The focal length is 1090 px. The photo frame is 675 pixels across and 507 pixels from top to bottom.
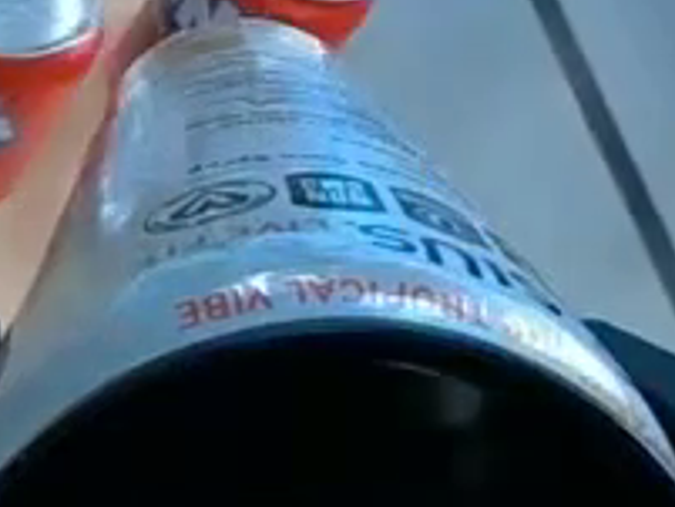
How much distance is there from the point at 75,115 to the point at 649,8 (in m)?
2.02

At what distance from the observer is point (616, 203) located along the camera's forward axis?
202.6cm

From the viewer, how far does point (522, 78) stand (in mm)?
2013

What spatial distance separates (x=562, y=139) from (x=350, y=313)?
6.548ft

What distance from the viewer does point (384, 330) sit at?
2.71 inches

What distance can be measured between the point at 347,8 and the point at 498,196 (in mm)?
1565

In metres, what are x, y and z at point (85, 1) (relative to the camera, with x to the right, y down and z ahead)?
(-0.072, -0.072, 0.301)

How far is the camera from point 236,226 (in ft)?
0.26

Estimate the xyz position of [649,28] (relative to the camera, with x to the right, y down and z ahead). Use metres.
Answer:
(0.616, -0.453, 2.238)

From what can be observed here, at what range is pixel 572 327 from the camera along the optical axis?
0.08 meters

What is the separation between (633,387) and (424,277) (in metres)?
0.02

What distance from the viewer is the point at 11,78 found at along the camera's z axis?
29.0 cm

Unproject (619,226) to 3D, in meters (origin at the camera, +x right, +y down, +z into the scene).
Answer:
(0.493, -0.052, 2.012)

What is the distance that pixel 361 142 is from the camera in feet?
0.34

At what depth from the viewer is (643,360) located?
0.10 m

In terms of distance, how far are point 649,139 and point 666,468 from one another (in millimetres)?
2140

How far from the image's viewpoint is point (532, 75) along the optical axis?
203.1 cm
